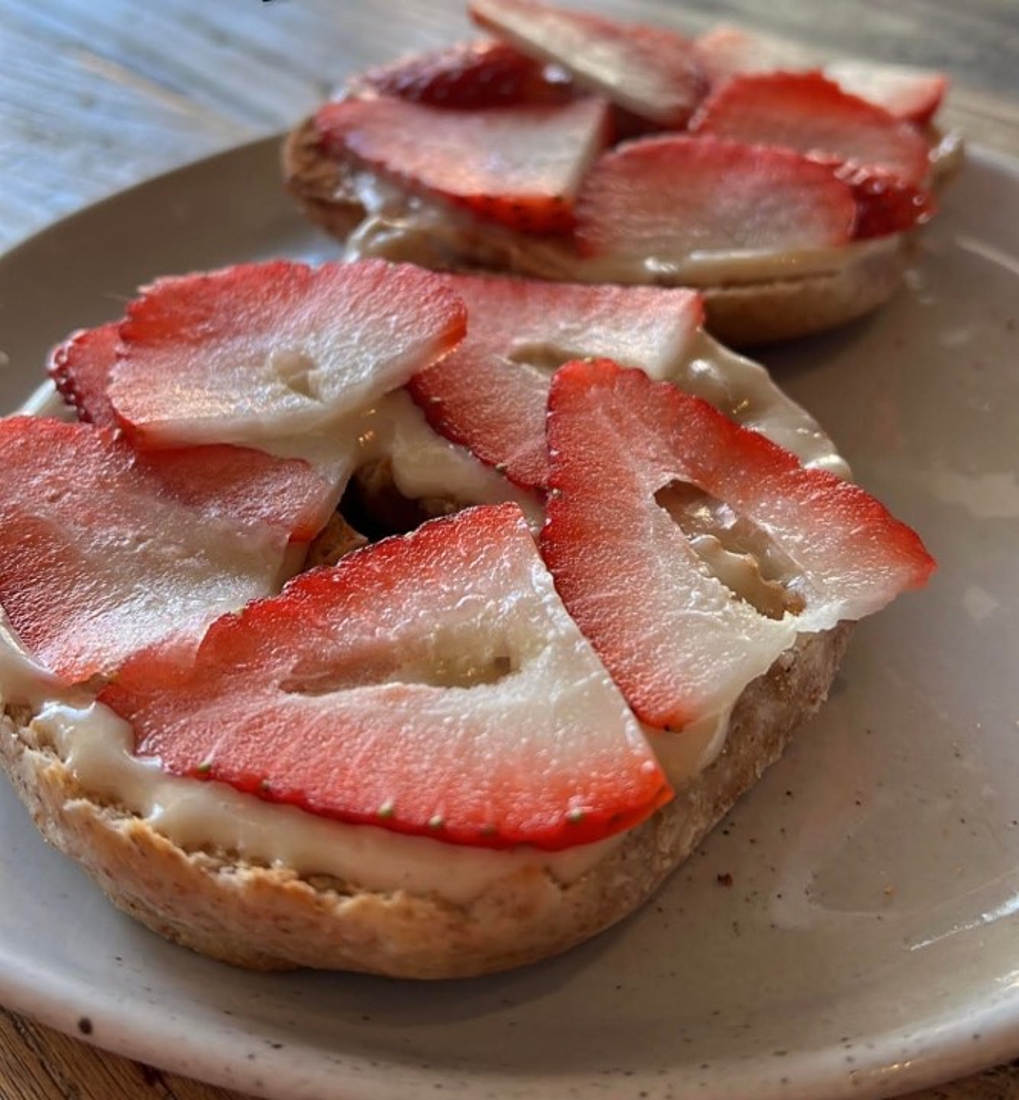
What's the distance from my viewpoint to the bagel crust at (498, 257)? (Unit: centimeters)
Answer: 25.1
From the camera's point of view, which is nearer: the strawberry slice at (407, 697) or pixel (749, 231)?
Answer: strawberry slice at (407, 697)
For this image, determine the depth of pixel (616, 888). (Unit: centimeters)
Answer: 18.2
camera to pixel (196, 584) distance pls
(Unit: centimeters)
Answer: 19.5
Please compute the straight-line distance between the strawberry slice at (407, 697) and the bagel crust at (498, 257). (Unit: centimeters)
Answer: 9.0
